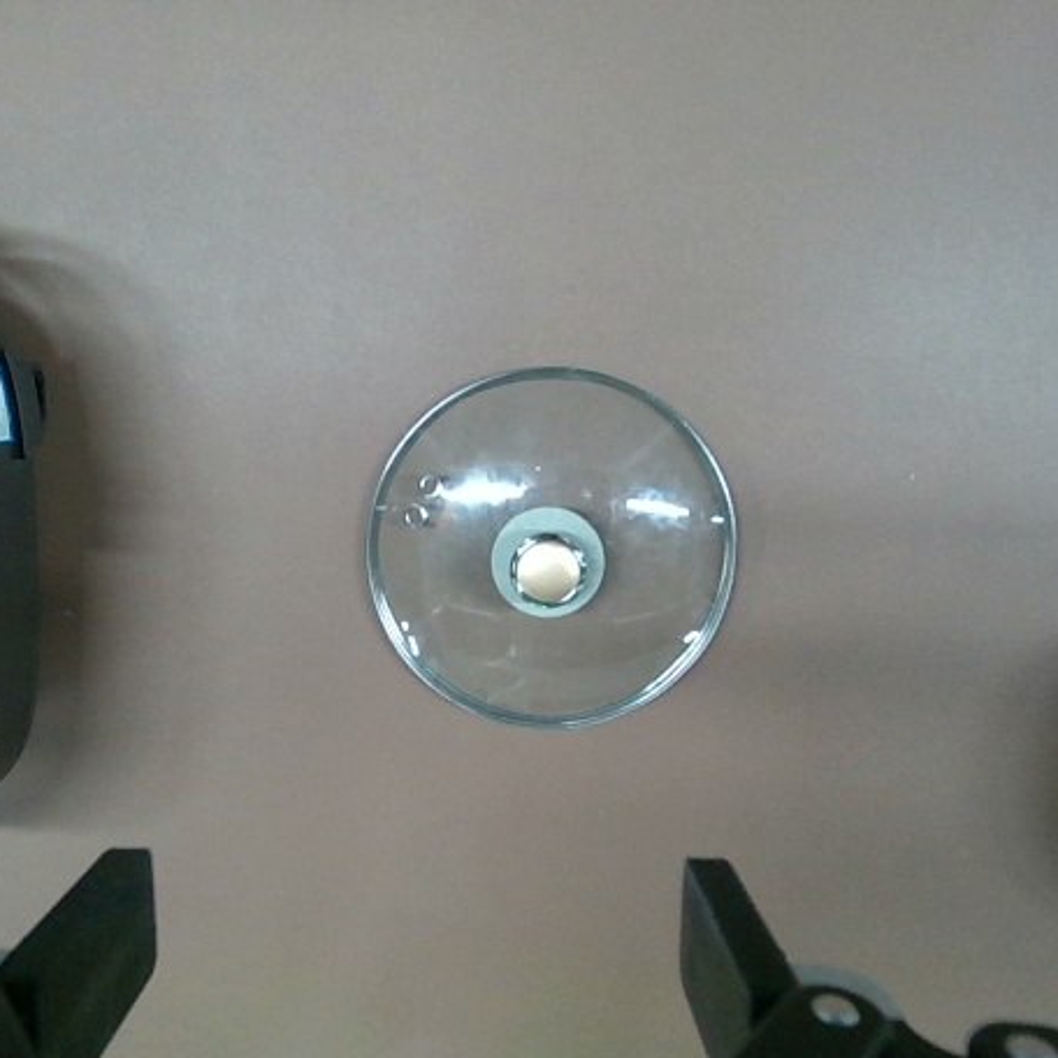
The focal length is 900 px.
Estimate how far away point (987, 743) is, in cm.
60.8
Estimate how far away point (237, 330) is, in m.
0.582
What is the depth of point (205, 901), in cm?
66.5
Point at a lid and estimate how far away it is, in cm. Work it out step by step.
Position in the image: (553, 539)
Edge pixels: (367, 547), (734, 547)
Apparent size = 734 - 367 = 367 px
Physical size ≈ 24.2 cm
Distance = focal length × physical size / apparent size = 900 × 24.2 / 367 = 59.3 cm
